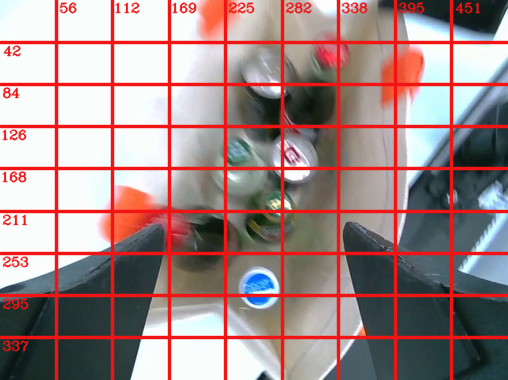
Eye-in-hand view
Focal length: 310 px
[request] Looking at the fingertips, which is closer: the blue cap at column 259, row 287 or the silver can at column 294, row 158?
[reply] The blue cap
